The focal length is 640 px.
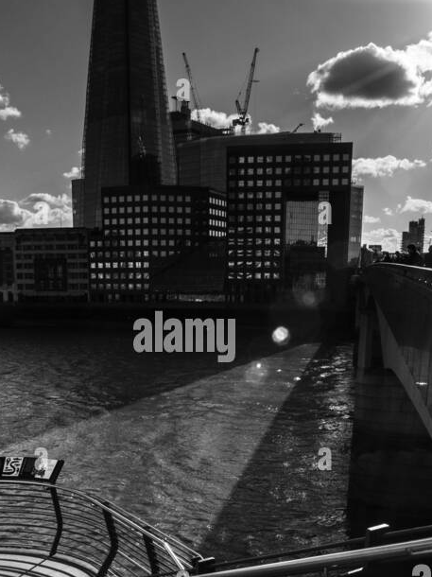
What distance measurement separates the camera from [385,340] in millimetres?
36487

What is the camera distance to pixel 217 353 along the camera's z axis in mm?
68518

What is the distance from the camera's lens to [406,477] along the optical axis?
22.4 m

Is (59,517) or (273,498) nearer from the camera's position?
(59,517)

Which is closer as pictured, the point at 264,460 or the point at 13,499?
the point at 13,499

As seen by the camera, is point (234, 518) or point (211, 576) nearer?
point (211, 576)

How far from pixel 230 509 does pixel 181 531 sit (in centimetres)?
244

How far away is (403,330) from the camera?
883 inches

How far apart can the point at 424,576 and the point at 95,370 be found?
54.0m

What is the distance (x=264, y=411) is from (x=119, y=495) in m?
15.4

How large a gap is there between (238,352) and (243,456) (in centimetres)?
3971

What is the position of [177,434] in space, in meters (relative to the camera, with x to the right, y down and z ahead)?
(-1.97, 7.51, 31.68)

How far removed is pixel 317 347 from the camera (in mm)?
69514

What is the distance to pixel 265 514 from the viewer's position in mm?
20163

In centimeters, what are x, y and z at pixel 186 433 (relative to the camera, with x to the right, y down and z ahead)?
(-149, 749, 3180)

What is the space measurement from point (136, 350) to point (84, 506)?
5334 cm

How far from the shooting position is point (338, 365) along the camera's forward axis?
55894mm

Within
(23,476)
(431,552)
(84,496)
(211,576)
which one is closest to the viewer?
(431,552)

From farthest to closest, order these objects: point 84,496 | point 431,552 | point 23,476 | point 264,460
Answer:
point 264,460, point 23,476, point 84,496, point 431,552

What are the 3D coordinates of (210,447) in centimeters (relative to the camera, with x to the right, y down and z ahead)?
(-27, 747, 2892)

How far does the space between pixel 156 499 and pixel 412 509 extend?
28.2 feet

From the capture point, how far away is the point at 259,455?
1073 inches

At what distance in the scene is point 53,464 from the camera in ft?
38.4
